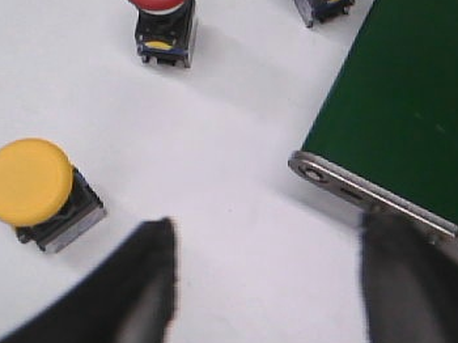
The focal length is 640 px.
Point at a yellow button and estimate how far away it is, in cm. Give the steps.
Pixel: (26, 178)
Endpoints: (28, 139), (28, 225)
Span in pixels = 225 - 139 = 86 px
Actual span ≈ 3.8 cm
Depth = focal length * actual span / span in pixels = 640 * 3.8 / 86 = 28.3 cm
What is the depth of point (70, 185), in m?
0.28
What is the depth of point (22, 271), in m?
0.34
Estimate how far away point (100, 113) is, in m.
0.37
